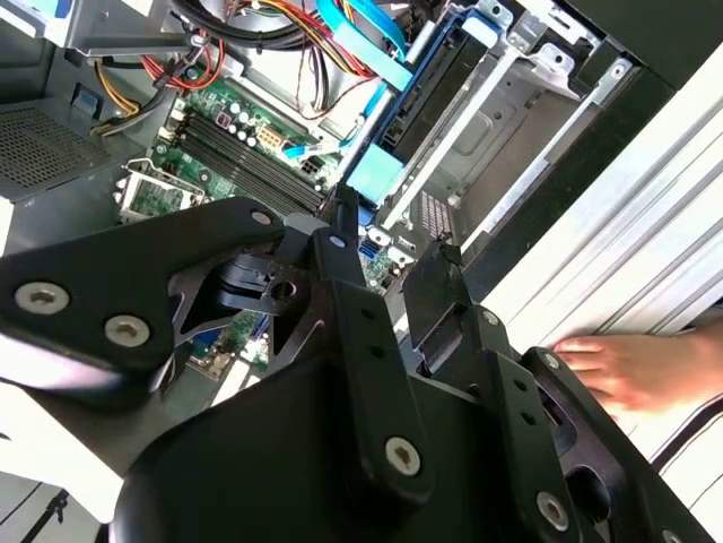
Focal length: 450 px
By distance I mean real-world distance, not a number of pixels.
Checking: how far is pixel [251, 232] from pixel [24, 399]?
5.3 cm
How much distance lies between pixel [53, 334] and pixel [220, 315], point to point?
4.5 cm
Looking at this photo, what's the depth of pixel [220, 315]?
10.4 cm
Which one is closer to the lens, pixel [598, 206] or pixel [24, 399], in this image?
Pixel [24, 399]
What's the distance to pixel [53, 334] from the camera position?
5.9 cm
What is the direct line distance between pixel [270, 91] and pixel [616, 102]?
27.4 cm
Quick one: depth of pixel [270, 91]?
37.8 cm
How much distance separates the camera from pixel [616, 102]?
19.7 cm
